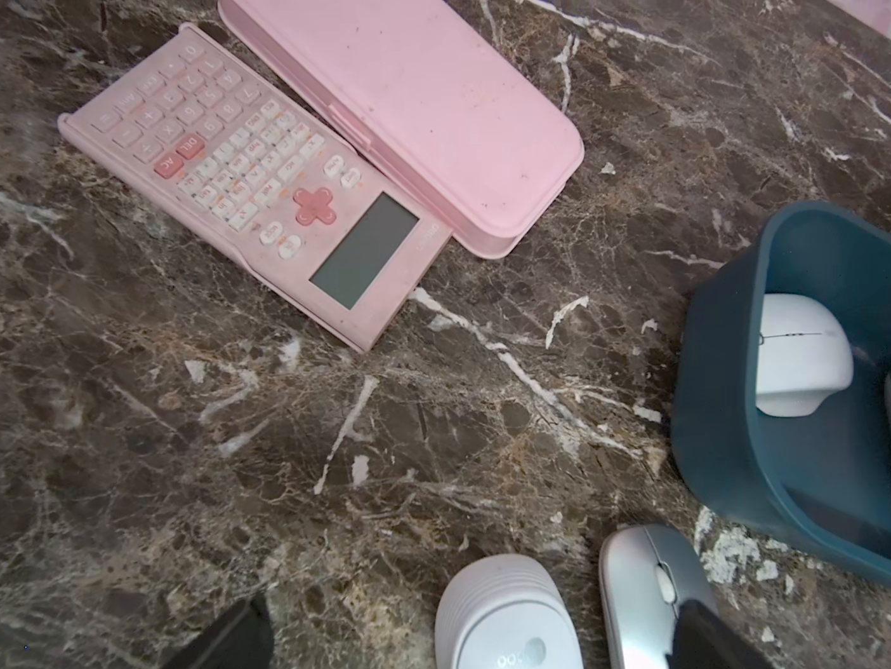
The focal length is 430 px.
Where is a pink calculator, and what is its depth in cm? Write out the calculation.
Location: (191, 128)
Endpoints: (123, 77), (412, 288)
Size in pixels = sqrt((412 - 123)^2 + (288 - 77)^2) = 358 px
Real size: about 15.8 cm
Distance = focal length * real size / size in pixels = 430 * 15.8 / 358 = 19.0 cm
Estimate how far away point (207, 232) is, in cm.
18.9
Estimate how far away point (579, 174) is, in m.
0.271
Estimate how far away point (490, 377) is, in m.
0.223
